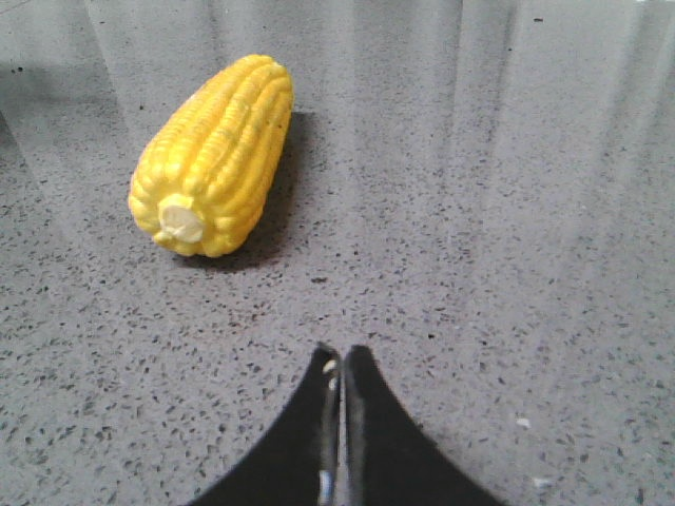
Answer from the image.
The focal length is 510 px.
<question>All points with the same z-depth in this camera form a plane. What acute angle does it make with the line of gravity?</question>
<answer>38 degrees</answer>
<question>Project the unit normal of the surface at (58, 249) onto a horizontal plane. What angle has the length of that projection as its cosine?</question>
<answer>90 degrees</answer>
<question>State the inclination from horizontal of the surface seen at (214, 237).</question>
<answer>89 degrees</answer>
